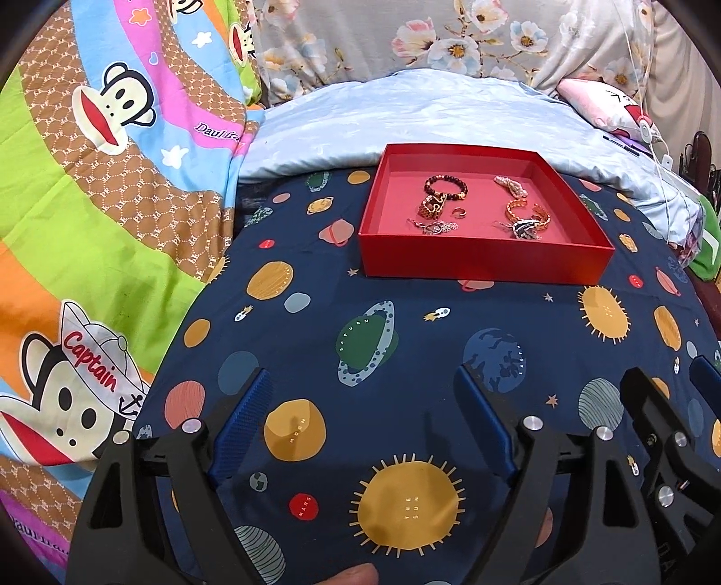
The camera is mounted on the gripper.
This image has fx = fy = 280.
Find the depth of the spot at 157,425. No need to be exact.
Approximately 176 millimeters.
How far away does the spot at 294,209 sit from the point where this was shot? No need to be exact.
Maybe 374 millimeters.
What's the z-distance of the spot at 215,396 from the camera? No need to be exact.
195 millimeters, roughly.
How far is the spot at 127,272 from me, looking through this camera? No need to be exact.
255 millimeters.
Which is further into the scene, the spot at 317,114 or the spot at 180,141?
The spot at 317,114 is the farther one.
